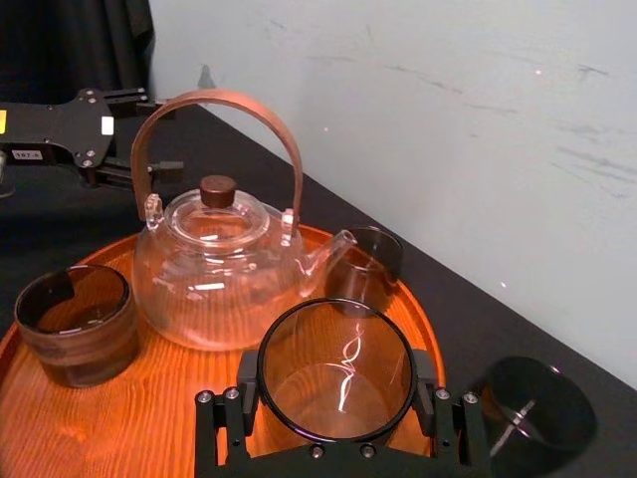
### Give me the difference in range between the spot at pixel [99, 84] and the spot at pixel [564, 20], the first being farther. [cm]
~60.7 centimeters

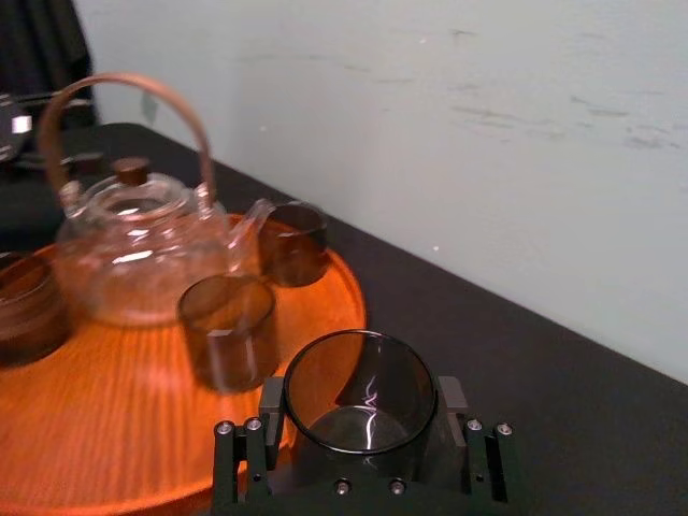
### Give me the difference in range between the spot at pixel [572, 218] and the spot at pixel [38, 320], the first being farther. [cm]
~6.1 centimeters

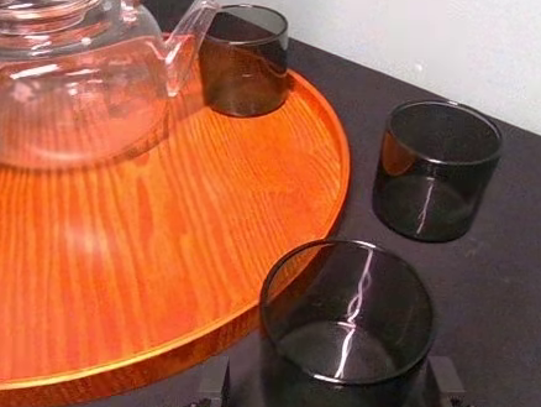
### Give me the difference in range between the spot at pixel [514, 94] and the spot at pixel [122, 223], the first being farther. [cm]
~9.4 centimeters

